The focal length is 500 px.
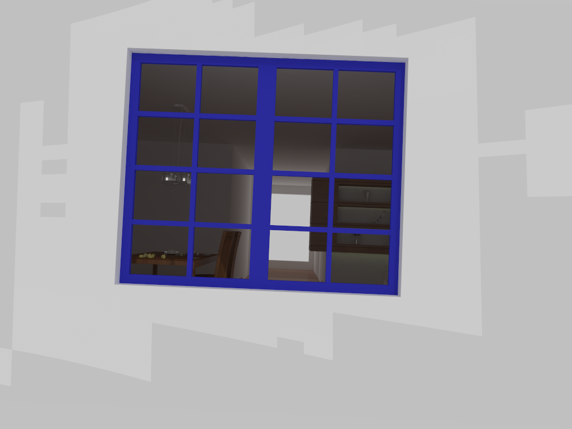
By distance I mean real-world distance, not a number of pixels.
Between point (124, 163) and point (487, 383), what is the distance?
2.53m

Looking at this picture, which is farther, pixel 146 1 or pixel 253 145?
pixel 253 145

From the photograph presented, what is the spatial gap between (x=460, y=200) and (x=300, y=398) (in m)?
1.50

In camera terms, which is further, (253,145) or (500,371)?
(253,145)

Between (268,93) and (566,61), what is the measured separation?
179cm

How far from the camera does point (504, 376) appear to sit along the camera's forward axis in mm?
2894

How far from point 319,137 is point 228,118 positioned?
14.4ft

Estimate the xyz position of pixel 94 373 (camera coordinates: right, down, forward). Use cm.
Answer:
(-113, 94, 293)

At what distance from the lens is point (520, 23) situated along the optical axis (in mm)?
2974

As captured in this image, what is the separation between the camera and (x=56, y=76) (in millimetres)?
3003

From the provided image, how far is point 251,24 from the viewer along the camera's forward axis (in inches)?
118

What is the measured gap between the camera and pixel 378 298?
292cm

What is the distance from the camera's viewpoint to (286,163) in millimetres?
10252

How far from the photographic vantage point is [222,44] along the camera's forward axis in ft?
9.83

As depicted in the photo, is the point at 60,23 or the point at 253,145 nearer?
the point at 60,23

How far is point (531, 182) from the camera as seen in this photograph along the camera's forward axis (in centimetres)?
293

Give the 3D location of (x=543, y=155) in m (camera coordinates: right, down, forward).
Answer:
(1.53, -0.35, 2.94)

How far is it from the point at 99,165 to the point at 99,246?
19.1 inches

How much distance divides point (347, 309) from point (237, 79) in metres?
2.69

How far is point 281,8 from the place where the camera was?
118 inches

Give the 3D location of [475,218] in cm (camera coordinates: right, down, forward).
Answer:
(112, 2, 293)
